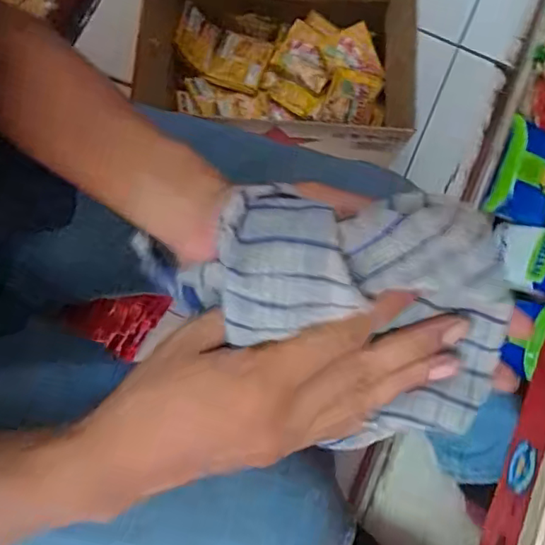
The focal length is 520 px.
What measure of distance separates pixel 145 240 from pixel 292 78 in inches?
20.01

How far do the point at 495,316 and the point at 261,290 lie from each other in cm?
11.7

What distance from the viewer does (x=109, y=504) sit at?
29.5 cm

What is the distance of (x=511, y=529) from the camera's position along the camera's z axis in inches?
14.90

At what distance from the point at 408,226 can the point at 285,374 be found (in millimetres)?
91

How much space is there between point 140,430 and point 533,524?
0.804ft

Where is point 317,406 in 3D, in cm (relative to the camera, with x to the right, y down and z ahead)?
(2.2, 6.2, 26.2)

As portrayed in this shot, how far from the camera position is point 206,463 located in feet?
0.92

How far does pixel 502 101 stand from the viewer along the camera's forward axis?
0.82 meters

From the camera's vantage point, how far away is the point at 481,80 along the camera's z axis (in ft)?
2.76

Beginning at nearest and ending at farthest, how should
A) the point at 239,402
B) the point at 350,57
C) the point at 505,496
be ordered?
the point at 239,402 < the point at 505,496 < the point at 350,57

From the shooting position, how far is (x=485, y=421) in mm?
661

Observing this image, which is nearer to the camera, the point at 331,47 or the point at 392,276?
the point at 392,276

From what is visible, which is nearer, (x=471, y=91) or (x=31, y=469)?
(x=31, y=469)

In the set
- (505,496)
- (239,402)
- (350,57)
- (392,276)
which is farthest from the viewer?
(350,57)

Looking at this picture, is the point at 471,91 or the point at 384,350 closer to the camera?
the point at 384,350

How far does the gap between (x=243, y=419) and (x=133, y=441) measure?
0.189ft

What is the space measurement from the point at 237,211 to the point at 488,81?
77.2cm

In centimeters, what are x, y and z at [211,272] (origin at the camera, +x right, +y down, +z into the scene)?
(-3.0, -0.1, 27.6)

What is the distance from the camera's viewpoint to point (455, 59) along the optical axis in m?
0.85

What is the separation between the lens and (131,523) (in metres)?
0.33

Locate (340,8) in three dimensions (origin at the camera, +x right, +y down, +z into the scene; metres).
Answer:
(0.097, -0.375, 0.692)

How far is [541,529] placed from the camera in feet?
1.10
